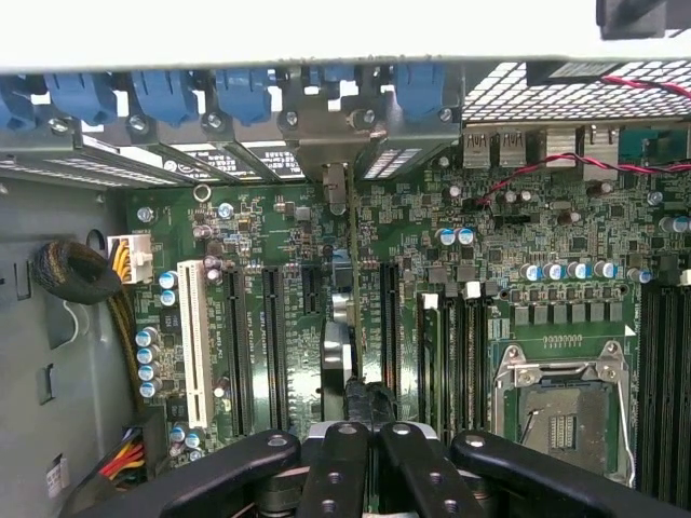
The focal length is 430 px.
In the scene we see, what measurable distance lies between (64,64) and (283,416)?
0.198 meters

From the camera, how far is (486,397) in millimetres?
233

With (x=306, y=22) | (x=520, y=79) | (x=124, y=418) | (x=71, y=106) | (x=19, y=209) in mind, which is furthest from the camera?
(x=124, y=418)

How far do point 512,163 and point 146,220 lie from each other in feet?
0.616

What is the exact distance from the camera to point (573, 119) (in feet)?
0.611

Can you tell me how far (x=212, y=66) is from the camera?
73 millimetres

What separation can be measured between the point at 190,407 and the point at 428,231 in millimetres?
153

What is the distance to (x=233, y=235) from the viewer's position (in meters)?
0.222

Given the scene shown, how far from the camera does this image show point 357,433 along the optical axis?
0.105 metres

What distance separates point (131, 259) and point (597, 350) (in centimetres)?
24.8

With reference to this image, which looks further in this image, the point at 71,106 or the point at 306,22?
the point at 71,106

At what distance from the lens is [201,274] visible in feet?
0.713

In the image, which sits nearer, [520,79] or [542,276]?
[520,79]

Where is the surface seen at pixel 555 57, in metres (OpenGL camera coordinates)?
(0.037, 0.036, -0.074)

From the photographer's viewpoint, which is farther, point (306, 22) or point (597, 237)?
point (597, 237)

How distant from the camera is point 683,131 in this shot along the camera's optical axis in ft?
0.662

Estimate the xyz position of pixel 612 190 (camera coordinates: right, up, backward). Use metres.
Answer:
(0.144, 0.039, -0.225)

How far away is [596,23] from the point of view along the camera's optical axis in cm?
7.3

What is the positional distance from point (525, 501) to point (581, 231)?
17.8 cm

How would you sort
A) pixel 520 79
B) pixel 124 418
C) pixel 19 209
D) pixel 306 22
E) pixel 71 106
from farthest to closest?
pixel 124 418, pixel 19 209, pixel 520 79, pixel 71 106, pixel 306 22

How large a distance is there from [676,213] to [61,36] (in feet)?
0.911

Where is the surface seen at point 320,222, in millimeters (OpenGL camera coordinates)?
(-13, 22, -223)

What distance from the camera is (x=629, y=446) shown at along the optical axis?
0.780 ft
